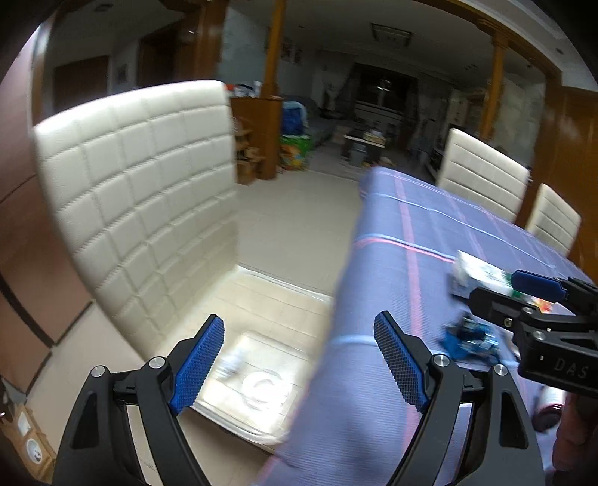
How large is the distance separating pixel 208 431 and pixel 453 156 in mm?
1271

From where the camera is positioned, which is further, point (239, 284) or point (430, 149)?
point (430, 149)

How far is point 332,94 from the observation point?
474.4cm

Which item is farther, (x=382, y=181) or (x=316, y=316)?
(x=316, y=316)

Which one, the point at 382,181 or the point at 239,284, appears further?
the point at 239,284

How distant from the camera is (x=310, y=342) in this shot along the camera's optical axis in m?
0.495

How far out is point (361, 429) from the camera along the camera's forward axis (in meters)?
0.121

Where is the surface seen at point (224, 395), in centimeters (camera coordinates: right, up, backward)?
(-14.8, -28.1, -37.4)

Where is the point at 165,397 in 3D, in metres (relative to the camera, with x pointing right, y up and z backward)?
(-0.044, -0.048, -0.055)

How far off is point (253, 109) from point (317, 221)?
127.0 centimetres

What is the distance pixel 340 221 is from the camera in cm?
184.4

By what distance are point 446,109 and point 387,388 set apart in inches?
214.53

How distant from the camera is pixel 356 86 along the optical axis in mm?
4508

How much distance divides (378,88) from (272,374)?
623.8 centimetres

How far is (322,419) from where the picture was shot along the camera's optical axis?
0.137 meters

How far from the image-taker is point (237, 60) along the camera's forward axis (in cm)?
175.9

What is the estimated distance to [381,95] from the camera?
14.667ft

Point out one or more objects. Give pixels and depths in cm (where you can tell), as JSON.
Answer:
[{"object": "white tissue", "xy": [232, 361], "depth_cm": 43.4}, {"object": "cream quilted chair", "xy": [142, 194], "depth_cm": 28.5}, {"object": "clear plastic bin", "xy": [265, 380]}]
